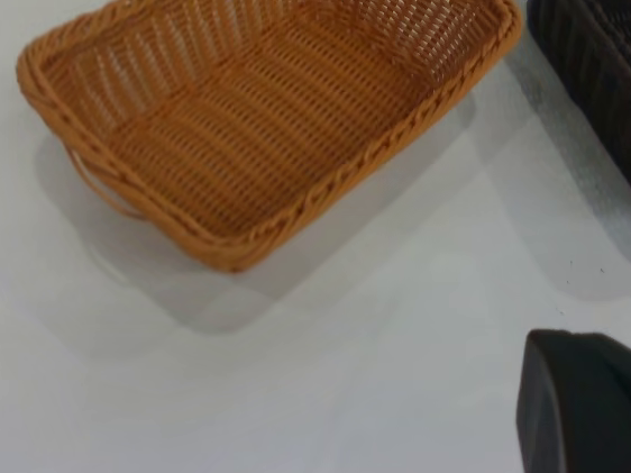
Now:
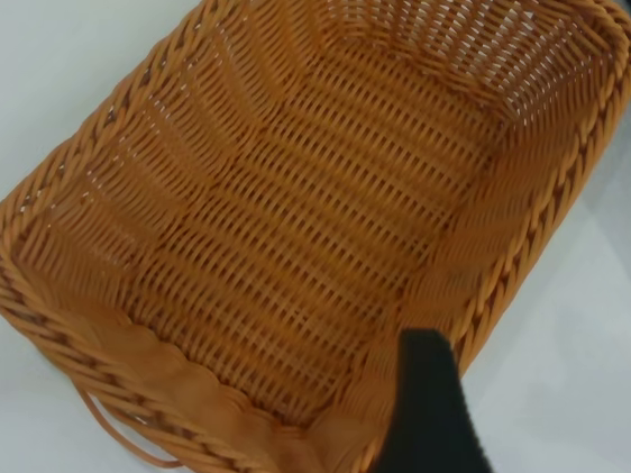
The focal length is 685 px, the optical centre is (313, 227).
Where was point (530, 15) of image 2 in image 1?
[448, 0]
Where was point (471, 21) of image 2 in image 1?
[408, 6]
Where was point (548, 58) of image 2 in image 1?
[459, 36]
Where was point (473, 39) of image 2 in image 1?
[408, 20]
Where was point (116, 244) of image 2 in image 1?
[111, 107]
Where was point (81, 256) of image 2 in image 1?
[84, 103]
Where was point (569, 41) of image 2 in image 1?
[473, 20]
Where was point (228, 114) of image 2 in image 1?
[217, 39]
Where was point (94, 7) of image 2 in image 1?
out of view
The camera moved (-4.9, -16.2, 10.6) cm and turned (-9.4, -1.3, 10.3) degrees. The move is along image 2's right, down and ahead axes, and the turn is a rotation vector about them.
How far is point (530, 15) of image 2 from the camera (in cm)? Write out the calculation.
In image 1: (448, 0)
Lens distortion: small
Corrected for the turn = (448, 0) rotated by (9.4, 1.3, -10.3) degrees = (418, -158)
Parallax in y = -158 - 15 = -173 px
Pixels from centre = -158 - 227 = -385 px
Depth = (focal length · move down - pixels from centre · move ahead) / parallax = (685 · (-16.2) - (-385) · 10.6) / (-173) = (-11097 - (-4081)) / (-173) = -7016 / (-173) = 40.6 cm
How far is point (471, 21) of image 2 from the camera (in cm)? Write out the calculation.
In image 1: (408, 6)
Lens distortion: small
Corrected for the turn = (408, 6) rotated by (9.4, 1.3, -10.3) degrees = (377, -143)
Parallax in y = -143 - 21 = -164 px
Pixels from centre = -143 - 227 = -370 px
Depth = (focal length · move down - pixels from centre · move ahead) / parallax = (685 · (-16.2) - (-370) · 10.6) / (-164) = (-11097 - (-3922)) / (-164) = -7175 / (-164) = 43.8 cm
